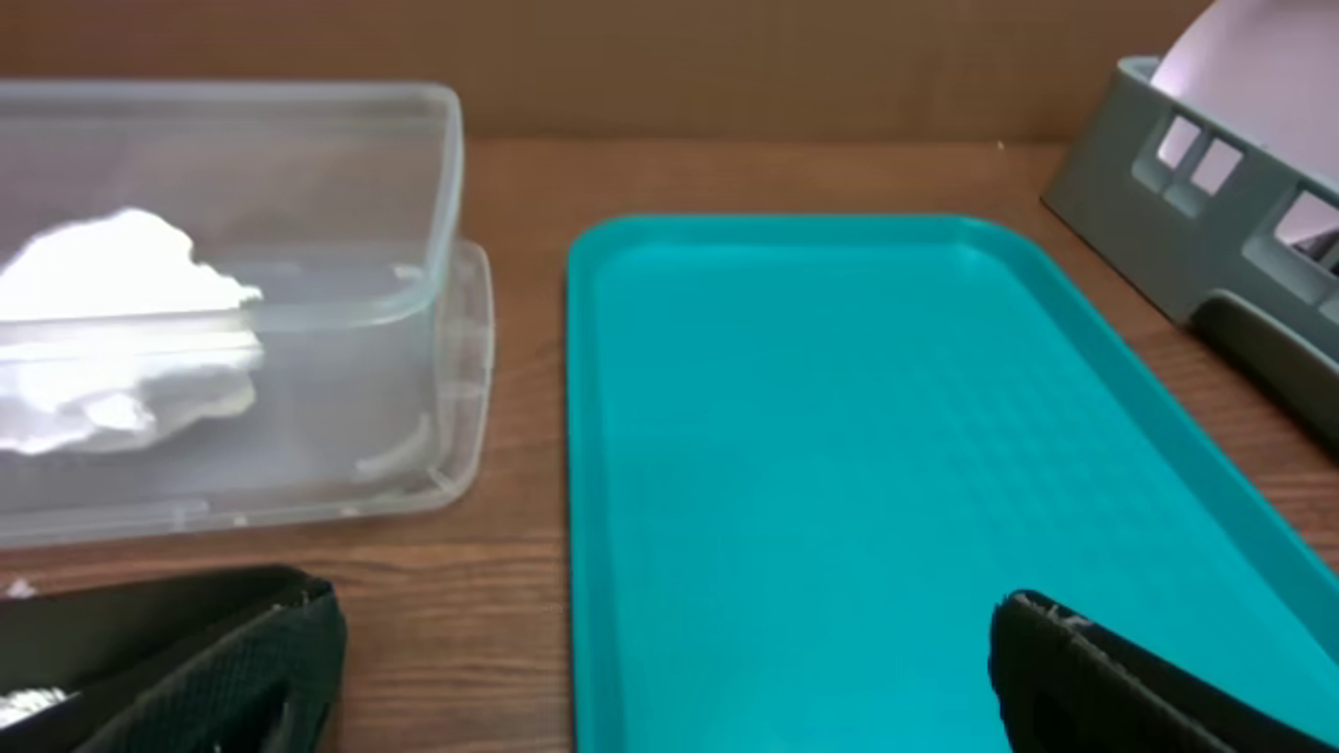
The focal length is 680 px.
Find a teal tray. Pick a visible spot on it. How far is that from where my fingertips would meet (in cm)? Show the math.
Where the fingertips would meet: at (665, 618), depth ≈ 9.5 cm
Teal tray: at (881, 442), depth ≈ 32.9 cm
Ahead = object depth − fingertip depth = 32.9 − 9.5 = 23.4 cm
Right of the fingertips ≈ 10.2 cm
Down from the fingertips ≈ -0.2 cm
Distance = √(ahead² + right² + down²) = √(23.4² + 10.2² + (-0.2)²) = 25.5 cm
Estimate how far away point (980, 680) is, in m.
0.248
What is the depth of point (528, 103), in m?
0.526
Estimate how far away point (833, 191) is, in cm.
51.1
